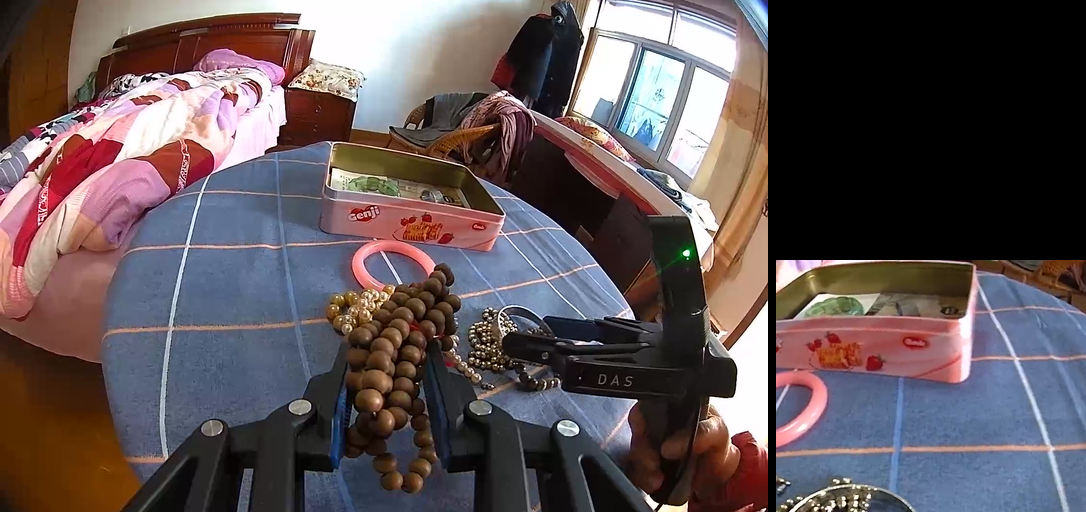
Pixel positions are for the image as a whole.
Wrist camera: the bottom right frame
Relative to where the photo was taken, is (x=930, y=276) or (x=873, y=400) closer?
(x=873, y=400)

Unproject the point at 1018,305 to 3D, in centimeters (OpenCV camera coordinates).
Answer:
(9.9, -9.0, 29.4)

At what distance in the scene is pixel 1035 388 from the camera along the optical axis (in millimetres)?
196

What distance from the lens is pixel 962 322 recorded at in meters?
0.176

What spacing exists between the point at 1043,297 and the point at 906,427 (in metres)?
0.249

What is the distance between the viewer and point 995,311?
28.7 cm

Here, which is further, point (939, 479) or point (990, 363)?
point (990, 363)

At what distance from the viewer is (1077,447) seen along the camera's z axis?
6.07 inches

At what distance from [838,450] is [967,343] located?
10.9 cm

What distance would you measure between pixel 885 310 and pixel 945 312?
6.3 centimetres

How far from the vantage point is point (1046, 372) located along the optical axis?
21.0 centimetres

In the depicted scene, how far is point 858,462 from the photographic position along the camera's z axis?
0.146 metres

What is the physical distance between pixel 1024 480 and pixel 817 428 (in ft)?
0.419

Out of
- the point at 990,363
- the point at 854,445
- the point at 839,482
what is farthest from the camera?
the point at 990,363

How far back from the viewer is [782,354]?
8.39 inches

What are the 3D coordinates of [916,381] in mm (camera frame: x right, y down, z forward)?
(-10, -3, 201)

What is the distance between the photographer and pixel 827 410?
0.179m

